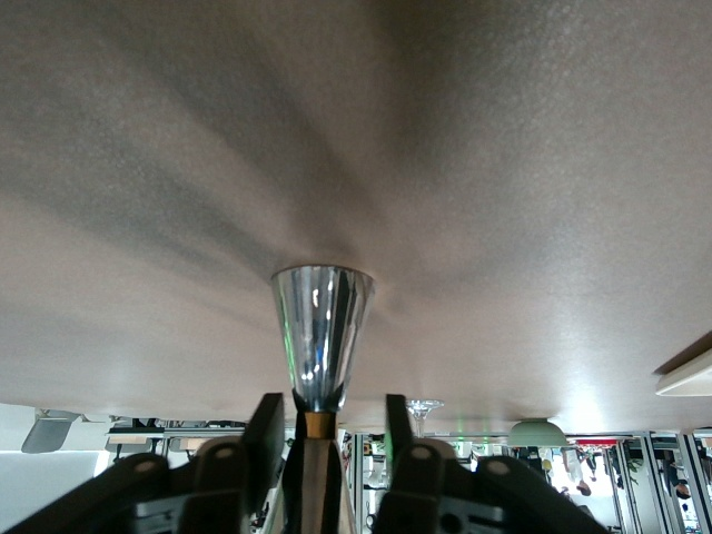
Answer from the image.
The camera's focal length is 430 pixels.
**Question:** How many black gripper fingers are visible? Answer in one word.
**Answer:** Two

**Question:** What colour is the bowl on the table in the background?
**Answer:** The bowl is pale green.

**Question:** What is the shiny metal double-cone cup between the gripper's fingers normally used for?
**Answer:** Measuring liquids for drinks

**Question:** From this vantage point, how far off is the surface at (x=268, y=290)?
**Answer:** approx. 171 millimeters

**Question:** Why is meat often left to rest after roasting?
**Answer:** So it keeps its juices

